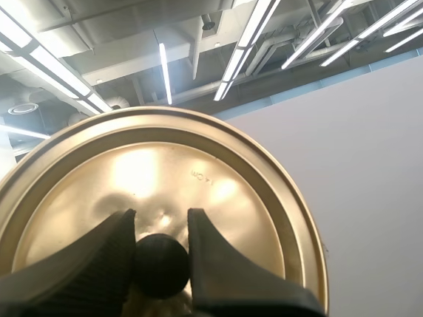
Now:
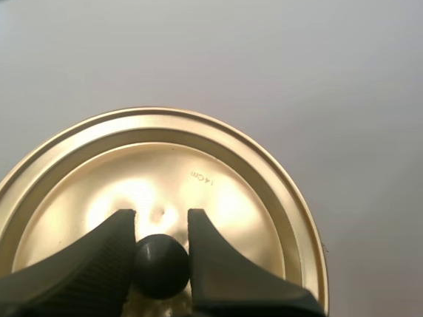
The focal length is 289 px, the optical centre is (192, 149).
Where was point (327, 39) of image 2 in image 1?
[322, 186]
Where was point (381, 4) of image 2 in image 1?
[358, 161]
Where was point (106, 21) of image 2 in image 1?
hidden
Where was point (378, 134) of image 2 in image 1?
[383, 262]
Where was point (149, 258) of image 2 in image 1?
moved
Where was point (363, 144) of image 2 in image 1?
[372, 271]
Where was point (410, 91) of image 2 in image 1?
[402, 225]
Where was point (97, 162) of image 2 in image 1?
moved
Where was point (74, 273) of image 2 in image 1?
on the gripper
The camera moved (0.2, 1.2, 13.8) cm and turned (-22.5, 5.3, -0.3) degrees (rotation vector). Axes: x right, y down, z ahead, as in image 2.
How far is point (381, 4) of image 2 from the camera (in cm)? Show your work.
In image 1: (358, 161)
Lens distortion: small
With the camera's turn undone = (358, 161) rotated by (22.5, -5.3, 0.3) degrees = (333, 46)
Shift in x = 333 - 381 = -48 px
Pixels from centre = 333 - 192 = 141 px
Depth = (focal length × move right - pixels from centre × move ahead) / shift = (289 × 0.2 - 141 × 13.8) / (-48) = (57.8 - 1945.8) / (-48) = -1888 / (-48) = 39.3 cm
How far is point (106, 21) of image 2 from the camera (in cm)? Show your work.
In image 1: hidden, so can't triangulate
Depth ≈ 35.8 cm
